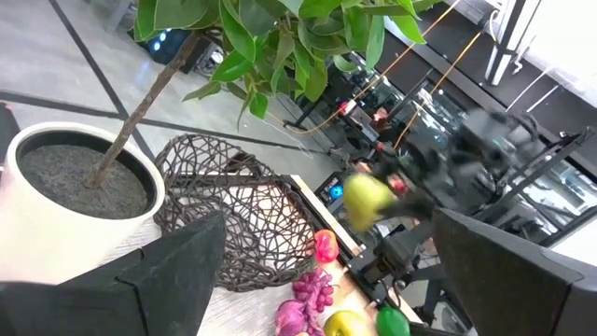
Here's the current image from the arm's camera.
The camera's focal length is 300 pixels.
Set the gripper width for the lime-green fruit at (x=367, y=194): how wide is it? (in cm) Digits only.
7.0
which is deeper the plant pot or the lime-green fruit at (x=367, y=194)
lime-green fruit
